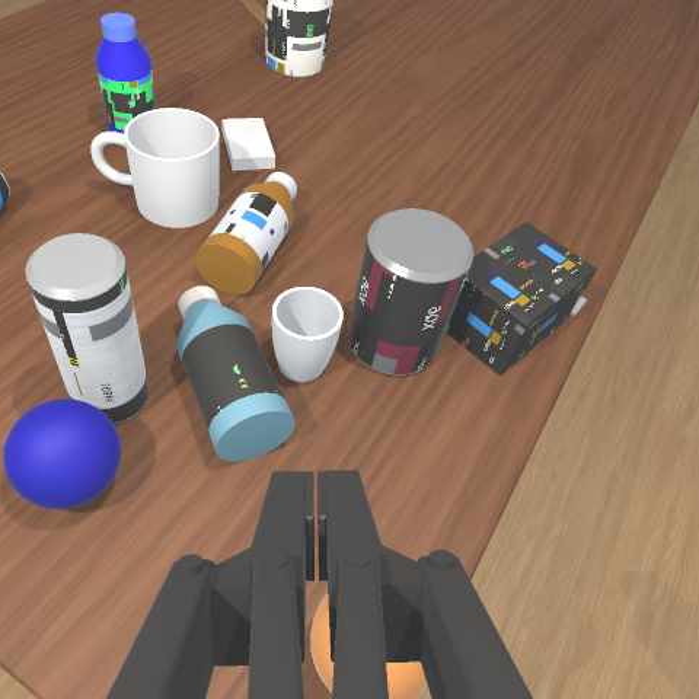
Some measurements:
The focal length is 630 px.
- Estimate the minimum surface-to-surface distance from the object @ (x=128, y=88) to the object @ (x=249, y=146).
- 0.067 meters
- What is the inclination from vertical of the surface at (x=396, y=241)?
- 90 deg
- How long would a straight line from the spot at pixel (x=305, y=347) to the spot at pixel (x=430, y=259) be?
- 0.103 meters
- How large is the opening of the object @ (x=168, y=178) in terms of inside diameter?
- 0.074 meters
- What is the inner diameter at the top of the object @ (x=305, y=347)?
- 0.045 meters
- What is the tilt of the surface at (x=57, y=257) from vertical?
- 90 deg
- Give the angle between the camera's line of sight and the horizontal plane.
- 50 deg
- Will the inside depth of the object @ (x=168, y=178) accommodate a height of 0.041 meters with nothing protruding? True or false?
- true
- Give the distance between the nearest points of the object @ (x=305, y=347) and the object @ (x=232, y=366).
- 0.011 meters
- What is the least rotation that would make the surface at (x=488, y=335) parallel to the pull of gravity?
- 0 deg
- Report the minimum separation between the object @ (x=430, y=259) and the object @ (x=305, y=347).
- 0.017 meters
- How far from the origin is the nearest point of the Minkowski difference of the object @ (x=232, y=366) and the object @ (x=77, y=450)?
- 0.054 meters
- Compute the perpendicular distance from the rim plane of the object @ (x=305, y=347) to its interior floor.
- 0.057 meters
